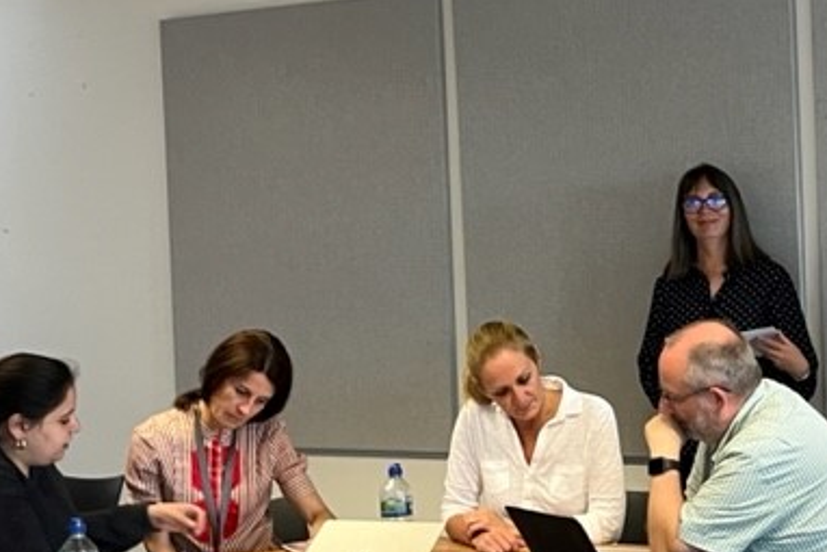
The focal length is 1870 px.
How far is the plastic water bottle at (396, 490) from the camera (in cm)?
527.7
